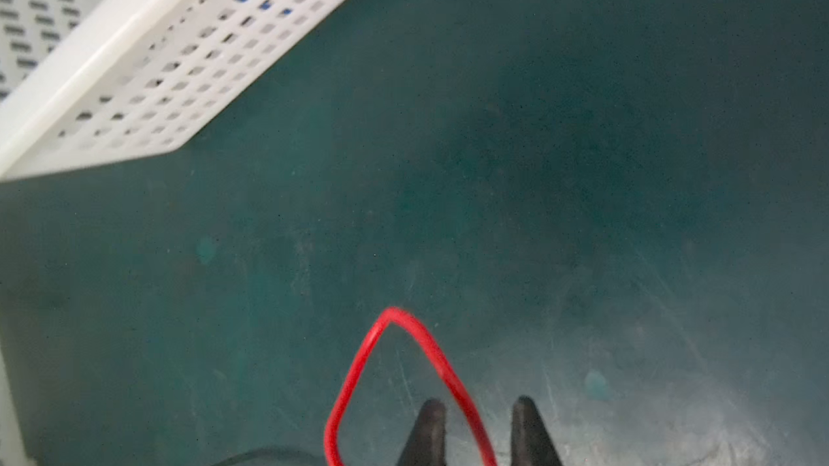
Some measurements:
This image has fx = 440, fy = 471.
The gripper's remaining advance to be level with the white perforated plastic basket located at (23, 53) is 6.4 in.
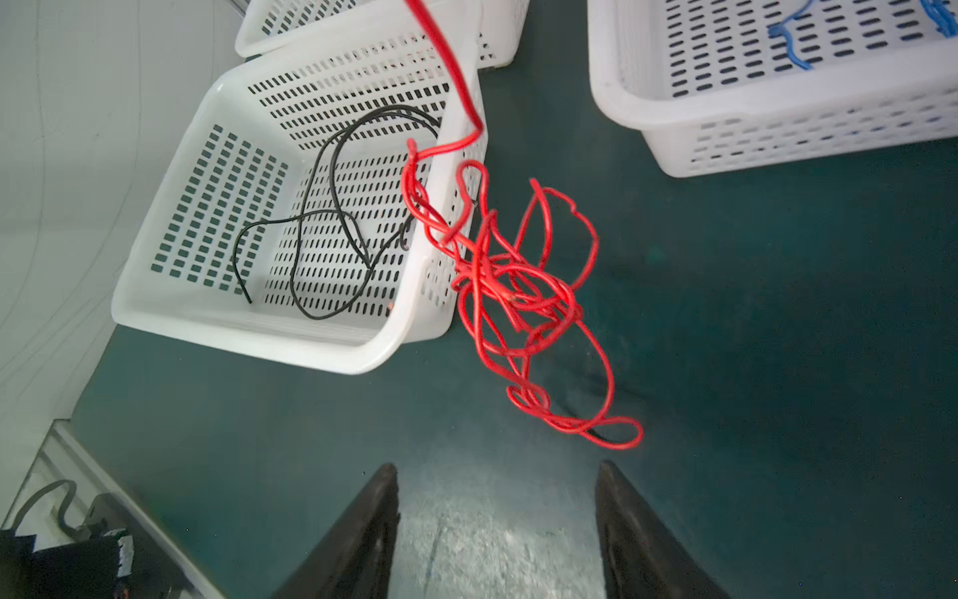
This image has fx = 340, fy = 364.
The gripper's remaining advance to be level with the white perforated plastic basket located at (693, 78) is 9.3 in.
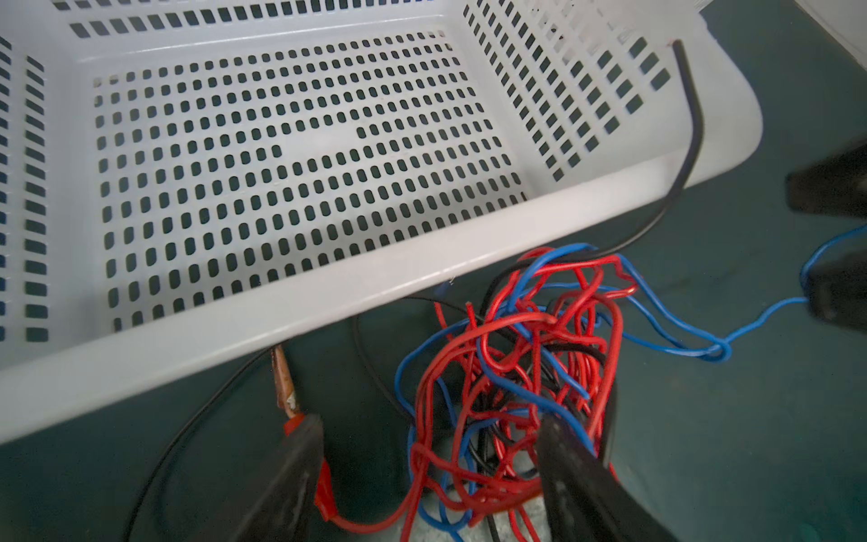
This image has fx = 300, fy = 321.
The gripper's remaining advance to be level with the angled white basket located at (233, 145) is 5.8 in.
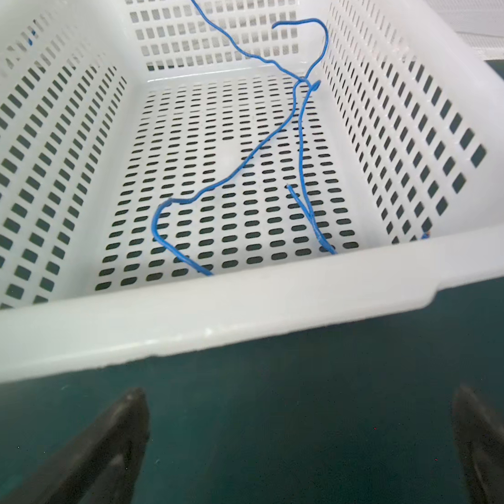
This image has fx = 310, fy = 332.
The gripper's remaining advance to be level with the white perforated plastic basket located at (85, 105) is 7.9 in.
